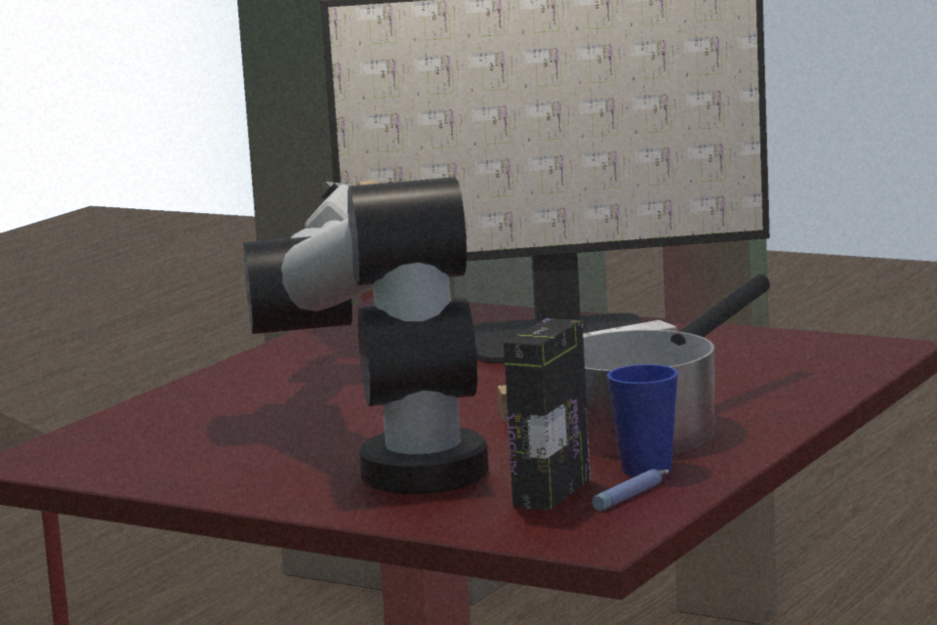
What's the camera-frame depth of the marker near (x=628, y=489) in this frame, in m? 2.36 m
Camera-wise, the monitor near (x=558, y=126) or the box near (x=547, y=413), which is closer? The box
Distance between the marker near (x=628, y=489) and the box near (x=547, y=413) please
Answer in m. 0.12 m
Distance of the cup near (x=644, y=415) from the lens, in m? 2.41 m
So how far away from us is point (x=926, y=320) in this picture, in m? 6.39 m
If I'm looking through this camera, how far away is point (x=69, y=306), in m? 7.16 m
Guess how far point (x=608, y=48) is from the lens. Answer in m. 2.90 m
